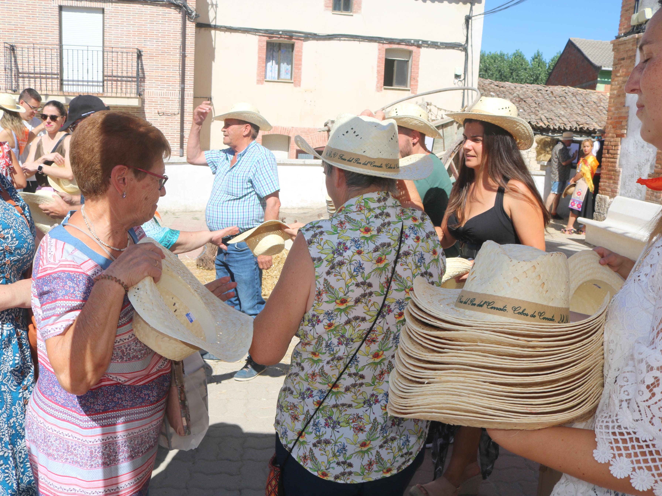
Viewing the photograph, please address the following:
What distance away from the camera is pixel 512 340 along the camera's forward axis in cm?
118

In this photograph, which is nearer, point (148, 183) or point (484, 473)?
point (148, 183)

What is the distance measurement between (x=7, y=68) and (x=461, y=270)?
21526 mm

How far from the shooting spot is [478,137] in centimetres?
340

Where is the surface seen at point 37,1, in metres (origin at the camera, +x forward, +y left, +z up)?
(18.60, 10.74, 9.02)

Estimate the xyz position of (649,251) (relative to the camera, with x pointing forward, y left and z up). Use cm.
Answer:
(122, -74, -1)

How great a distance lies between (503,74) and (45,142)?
6117cm

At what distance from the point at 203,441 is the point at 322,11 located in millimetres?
20773

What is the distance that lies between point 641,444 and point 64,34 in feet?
74.5

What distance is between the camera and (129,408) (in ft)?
6.07

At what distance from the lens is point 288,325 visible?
1769 mm

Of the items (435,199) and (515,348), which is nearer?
(515,348)

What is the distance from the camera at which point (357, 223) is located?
70.8 inches

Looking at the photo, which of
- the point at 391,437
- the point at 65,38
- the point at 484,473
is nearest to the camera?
the point at 391,437

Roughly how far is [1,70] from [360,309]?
22.1m

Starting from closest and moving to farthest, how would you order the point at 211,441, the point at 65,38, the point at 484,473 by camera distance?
the point at 484,473 → the point at 211,441 → the point at 65,38

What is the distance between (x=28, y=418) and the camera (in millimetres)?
1918

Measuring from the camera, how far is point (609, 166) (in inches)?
483

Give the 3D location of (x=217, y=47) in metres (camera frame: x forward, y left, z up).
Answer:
(20.87, 4.63, 8.19)

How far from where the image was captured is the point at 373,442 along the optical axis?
186 centimetres

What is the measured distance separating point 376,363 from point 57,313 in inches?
42.9

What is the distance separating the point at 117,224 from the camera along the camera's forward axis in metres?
1.93
